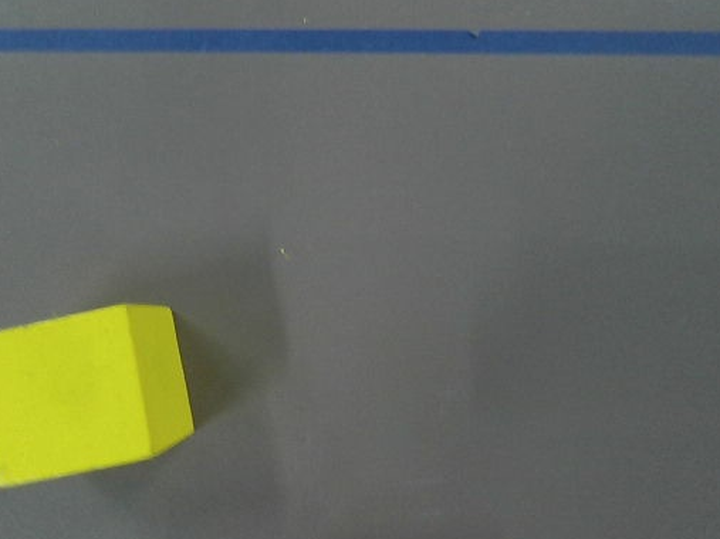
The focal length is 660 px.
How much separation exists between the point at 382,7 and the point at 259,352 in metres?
0.14

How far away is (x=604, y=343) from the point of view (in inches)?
9.62

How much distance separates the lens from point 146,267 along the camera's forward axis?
0.813 feet

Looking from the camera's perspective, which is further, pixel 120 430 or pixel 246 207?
pixel 246 207

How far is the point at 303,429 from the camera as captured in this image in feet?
0.80

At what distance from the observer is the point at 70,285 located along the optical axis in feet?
0.81

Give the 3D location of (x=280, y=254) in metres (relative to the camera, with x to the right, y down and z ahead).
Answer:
(-0.030, -0.006, 0.248)

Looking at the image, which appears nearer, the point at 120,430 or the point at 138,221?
the point at 120,430

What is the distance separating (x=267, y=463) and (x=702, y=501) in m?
0.16

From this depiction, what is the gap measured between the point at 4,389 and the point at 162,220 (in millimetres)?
83

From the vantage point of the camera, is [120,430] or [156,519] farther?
[156,519]

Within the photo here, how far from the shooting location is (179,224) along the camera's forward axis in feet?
0.82

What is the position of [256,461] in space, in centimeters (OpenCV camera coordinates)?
(-3.8, 7.1, 24.2)

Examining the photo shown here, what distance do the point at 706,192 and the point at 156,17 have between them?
21.9 centimetres

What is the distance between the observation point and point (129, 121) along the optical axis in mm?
252

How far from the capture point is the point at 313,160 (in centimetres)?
25.0

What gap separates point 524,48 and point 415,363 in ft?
0.41

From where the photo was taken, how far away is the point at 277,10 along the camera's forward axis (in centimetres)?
25.5

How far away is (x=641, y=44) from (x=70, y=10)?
0.22m

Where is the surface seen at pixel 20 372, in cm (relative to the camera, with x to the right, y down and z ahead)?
(-10.3, 3.1, 19.6)

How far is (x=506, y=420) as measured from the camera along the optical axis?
0.24 metres
